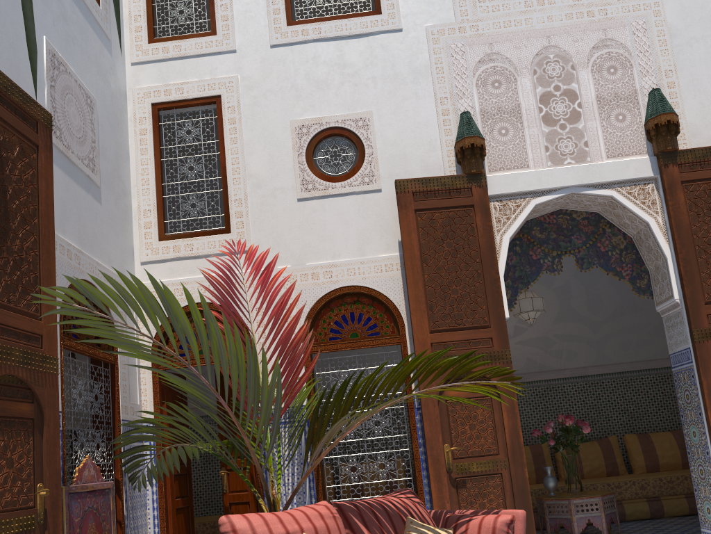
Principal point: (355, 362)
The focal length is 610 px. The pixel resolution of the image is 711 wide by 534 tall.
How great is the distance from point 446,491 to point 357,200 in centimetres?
190

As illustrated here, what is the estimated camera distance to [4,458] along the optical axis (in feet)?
7.35

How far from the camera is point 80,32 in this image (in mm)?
3490

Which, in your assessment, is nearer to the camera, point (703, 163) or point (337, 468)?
point (703, 163)

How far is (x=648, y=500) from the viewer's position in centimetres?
512

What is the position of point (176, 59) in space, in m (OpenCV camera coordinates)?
(-1.22, -2.06, 4.13)

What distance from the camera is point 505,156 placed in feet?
12.8

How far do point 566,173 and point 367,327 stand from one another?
1597 mm

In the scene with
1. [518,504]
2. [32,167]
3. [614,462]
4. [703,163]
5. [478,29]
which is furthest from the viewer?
[614,462]

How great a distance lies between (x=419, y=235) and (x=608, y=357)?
3.14 m

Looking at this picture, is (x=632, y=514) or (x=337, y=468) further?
(x=337, y=468)

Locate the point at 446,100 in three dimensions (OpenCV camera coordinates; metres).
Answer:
(0.59, -1.72, 3.98)

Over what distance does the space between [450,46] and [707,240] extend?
6.76 ft

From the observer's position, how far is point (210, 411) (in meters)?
2.71

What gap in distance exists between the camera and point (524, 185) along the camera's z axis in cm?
386

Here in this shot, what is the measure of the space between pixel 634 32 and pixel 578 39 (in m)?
0.37

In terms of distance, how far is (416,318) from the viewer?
3.67m

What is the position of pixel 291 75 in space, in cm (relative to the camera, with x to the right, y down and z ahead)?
(-43, -192, 407)

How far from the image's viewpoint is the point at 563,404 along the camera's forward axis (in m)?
5.93

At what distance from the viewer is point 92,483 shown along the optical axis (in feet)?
9.36

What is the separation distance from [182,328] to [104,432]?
1.33 m

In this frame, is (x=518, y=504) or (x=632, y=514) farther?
(x=632, y=514)

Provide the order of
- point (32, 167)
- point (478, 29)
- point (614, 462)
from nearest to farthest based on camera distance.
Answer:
1. point (32, 167)
2. point (478, 29)
3. point (614, 462)
